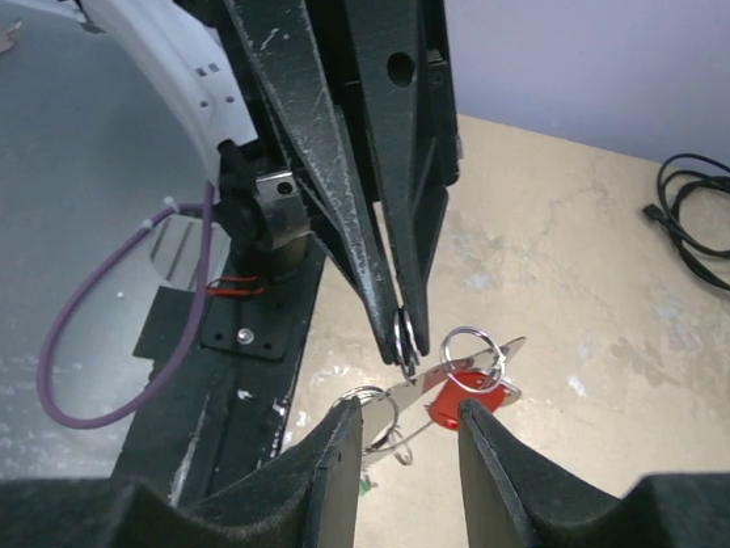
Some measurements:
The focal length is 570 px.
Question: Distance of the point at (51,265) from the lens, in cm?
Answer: 49.9cm

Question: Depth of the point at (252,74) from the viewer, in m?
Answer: 0.184m

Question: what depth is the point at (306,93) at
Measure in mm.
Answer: 162mm

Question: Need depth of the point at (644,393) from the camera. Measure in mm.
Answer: 508mm

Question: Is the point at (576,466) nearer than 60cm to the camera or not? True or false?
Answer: true

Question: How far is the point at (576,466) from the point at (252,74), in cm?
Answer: 41.9cm

